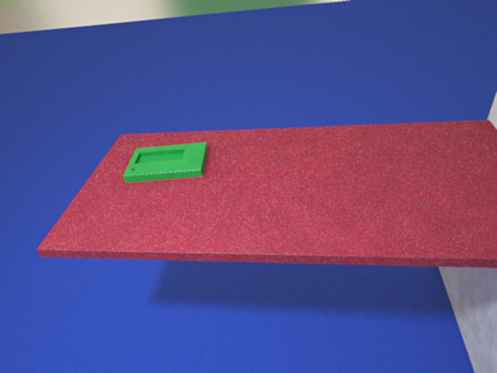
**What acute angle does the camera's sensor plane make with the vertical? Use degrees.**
roughly 39°

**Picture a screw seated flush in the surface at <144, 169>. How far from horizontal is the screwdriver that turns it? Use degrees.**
roughly 90°

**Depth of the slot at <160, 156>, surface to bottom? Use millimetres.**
roughly 13 mm

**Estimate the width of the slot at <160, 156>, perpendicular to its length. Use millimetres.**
roughly 54 mm

